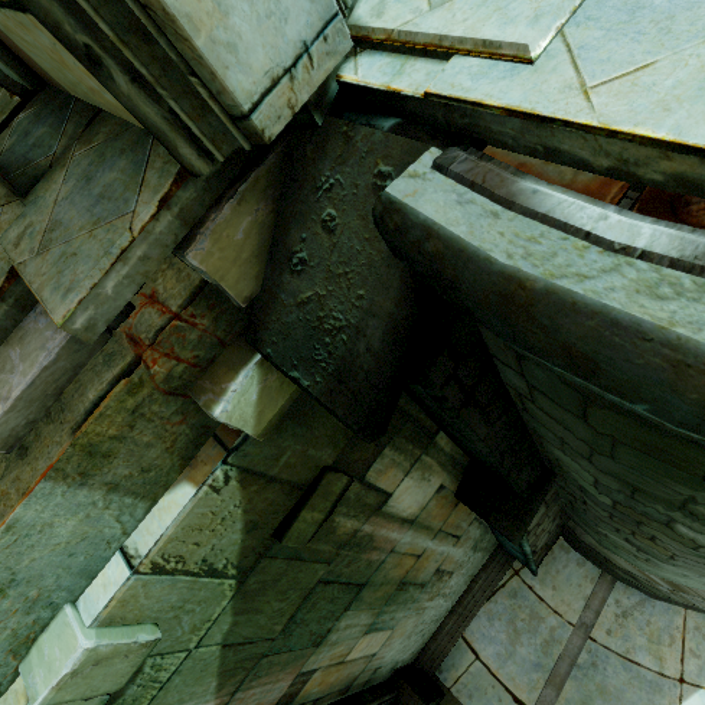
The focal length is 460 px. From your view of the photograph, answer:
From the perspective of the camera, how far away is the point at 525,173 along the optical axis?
124 centimetres

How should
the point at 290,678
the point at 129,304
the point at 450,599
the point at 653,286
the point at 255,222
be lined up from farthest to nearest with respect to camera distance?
the point at 450,599 > the point at 290,678 > the point at 129,304 > the point at 255,222 > the point at 653,286

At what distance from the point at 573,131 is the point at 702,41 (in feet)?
1.07

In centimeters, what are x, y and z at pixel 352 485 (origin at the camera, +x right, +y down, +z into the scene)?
(1, 100, 341)

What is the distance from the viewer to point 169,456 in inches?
94.1

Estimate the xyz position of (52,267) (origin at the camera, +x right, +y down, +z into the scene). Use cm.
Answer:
(-114, -32, 191)

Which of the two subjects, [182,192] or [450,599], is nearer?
[182,192]

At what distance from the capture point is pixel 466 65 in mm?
1380

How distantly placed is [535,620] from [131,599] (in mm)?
7081

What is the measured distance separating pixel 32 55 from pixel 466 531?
6.09 m

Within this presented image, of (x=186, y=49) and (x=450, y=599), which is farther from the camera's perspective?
(x=450, y=599)

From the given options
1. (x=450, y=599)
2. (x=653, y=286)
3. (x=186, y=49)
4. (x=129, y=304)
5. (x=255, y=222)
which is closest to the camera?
(x=653, y=286)

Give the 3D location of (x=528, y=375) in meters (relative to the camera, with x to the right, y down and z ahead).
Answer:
(0.85, 0.11, 2.13)

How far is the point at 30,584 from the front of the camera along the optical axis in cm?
222

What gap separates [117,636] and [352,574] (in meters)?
2.23

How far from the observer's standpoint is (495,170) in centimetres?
122

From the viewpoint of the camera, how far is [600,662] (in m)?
6.54

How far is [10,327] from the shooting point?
2205 mm

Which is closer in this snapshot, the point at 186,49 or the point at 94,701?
the point at 186,49

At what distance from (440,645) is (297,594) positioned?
17.7 feet

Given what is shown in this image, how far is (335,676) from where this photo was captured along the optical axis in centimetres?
519

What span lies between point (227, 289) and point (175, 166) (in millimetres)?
488

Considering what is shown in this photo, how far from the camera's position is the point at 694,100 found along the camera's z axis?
98cm
